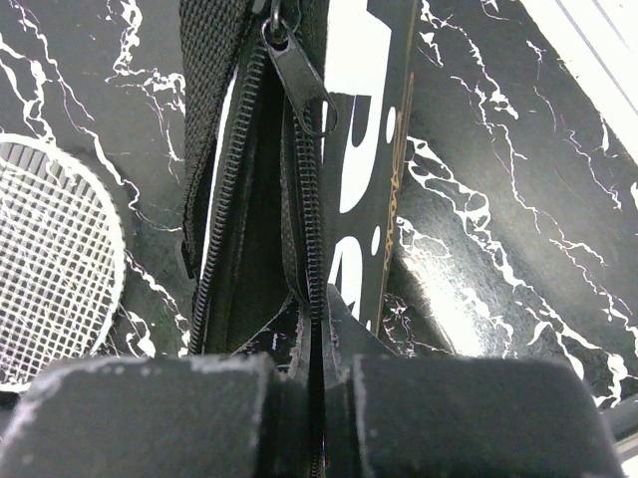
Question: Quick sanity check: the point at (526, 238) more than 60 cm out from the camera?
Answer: no

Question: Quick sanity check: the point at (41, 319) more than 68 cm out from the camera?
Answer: no

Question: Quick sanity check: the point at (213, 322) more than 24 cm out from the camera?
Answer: no

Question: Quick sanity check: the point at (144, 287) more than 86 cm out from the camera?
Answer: no

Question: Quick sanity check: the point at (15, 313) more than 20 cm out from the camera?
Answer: yes

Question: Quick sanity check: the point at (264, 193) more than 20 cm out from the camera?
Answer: no

